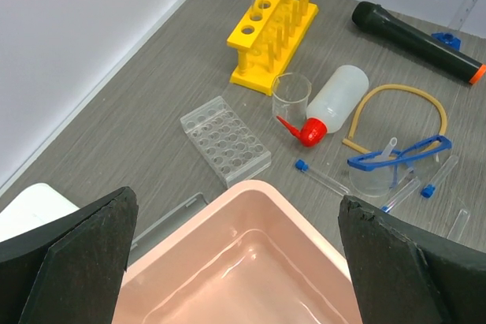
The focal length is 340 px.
If a sideways scanning beam hits the blue cap at (x=428, y=190) after the squeeze bottle at (x=338, y=98), is it travelling toward the right or left? Answer: Right.
Rotate the picture so its right edge becomes the top. Is the blue cap at (x=428, y=190) now above or below the squeeze bottle at (x=338, y=98)? Answer: Above.
Turn the image a quarter turn counterclockwise. Which of the blue cap at (x=428, y=190) or the squeeze bottle at (x=338, y=98) would then be further right? Answer: The blue cap.
